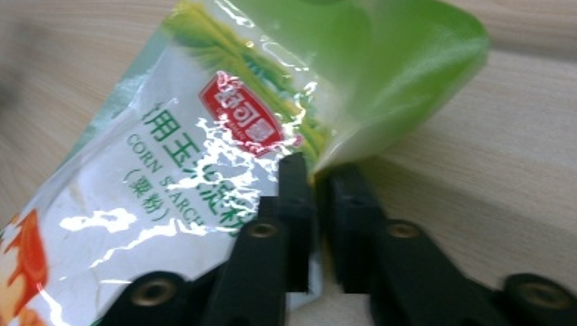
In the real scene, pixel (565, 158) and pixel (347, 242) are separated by 2.8 inches, point to point.
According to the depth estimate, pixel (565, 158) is 3.7 inches from the camera.
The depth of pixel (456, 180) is 4.1 inches.
